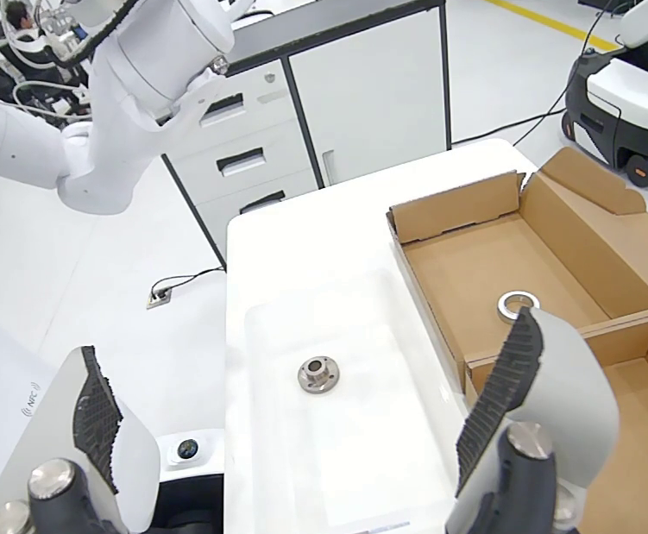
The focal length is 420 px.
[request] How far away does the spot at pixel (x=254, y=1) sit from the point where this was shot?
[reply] Approx. 393.3 cm
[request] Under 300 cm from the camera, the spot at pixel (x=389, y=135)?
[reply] Yep
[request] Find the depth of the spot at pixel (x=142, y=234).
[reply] Approx. 239.3 cm
